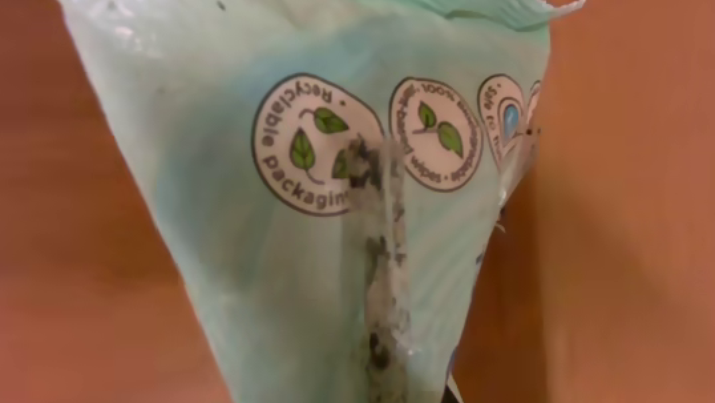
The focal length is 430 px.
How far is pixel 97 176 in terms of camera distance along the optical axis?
12.4 centimetres

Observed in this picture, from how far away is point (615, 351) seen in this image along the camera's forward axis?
245mm

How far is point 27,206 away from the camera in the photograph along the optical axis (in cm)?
11.4

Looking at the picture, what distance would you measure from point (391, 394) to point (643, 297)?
0.766 ft

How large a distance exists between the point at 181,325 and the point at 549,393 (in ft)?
0.734

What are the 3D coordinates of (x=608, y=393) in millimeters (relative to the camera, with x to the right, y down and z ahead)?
(147, 112, 247)

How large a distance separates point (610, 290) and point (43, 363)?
0.877 feet

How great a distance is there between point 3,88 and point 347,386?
0.117m

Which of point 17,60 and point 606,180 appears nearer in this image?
point 17,60

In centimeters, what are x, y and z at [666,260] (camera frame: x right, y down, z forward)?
(17.1, 3.2, 23.3)

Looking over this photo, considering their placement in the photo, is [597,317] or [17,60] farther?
[597,317]

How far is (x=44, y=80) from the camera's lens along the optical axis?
11.7 cm

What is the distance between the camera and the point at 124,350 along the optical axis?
0.126m

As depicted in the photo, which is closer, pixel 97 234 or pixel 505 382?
pixel 97 234

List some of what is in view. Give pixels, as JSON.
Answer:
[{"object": "pale green pouch", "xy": [344, 233]}]

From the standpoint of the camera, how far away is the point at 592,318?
0.826ft

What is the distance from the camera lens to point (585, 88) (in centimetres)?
25.5

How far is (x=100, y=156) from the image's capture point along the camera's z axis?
12.4 centimetres
